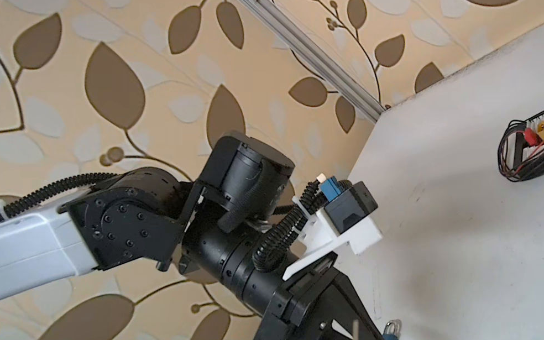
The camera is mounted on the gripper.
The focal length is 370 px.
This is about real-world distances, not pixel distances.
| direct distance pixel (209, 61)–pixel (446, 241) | 64.4cm |
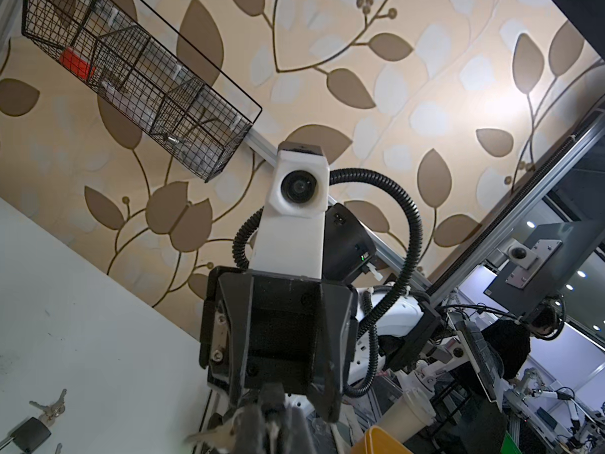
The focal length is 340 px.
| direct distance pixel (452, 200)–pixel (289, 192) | 64.1cm |
